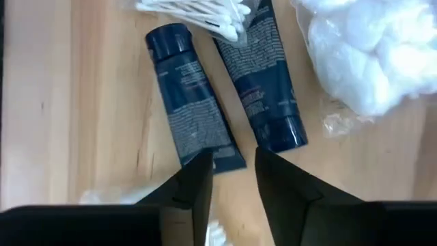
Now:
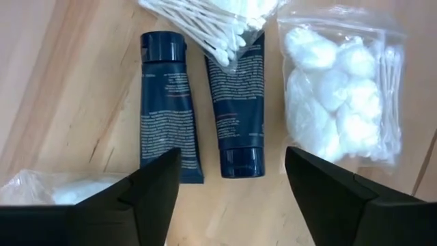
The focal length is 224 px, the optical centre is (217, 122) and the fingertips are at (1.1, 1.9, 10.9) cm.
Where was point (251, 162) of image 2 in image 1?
[289, 132]
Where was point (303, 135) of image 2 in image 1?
[340, 88]
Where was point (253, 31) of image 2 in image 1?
out of view
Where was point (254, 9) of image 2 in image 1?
out of view
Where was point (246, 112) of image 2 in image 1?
[270, 81]
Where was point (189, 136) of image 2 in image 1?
[219, 123]
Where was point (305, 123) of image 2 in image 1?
[339, 74]
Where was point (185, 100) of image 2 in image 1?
[204, 88]
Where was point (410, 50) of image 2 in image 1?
out of view
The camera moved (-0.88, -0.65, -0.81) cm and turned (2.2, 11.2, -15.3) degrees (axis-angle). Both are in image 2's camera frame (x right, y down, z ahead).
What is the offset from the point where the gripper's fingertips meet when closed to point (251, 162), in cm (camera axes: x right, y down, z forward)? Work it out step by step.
Same point in image 1: (289, 132)
Lens distortion: small
Without the rotation = (289, 132) rotated by (-2.2, -11.2, 15.3) degrees = (238, 152)
Shift in x = 238 - 251 = -13 px
Pixels from centre = 238 - 217 = 21 px
Depth = (focal length * move right - pixels from centre * move ahead) / shift = (224 * (-0.88) - 21 * (-0.81)) / (-13) = (-197.12 - (-17.01)) / (-13) = -180.11 / (-13) = 13.9 cm
Right of the camera = (x - centre x) * depth / focal length = (251 - 217) * 13.9 / 224 = 2.1 cm
Down from the camera = (y - centre y) * depth / focal length = (162 - 122) * 13.9 / 224 = 2.5 cm
From the fingertips = (right, down, depth) - fingertips = (2.1, 2.5, 13.9) - (1.1, 1.9, 10.9) = (1.0, 0.6, 3.0) cm
Between the fingers? no
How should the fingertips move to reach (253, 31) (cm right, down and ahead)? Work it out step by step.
Same point in image 1: out of view, so can't triangulate
Estimated depth ≈ 14.4 cm
Right of the camera = (x - centre x) * depth / focal length = (253 - 217) * 14.4 / 224 = 2.3 cm
Down from the camera = (y - centre y) * depth / focal length = (31 - 122) * 14.4 / 224 = -5.9 cm
From the fingertips = (right, down, depth) - fingertips = (2.3, -5.9, 14.4) - (1.1, 1.9, 10.9) = (1.2, -7.8, 3.5) cm
Between the fingers? no
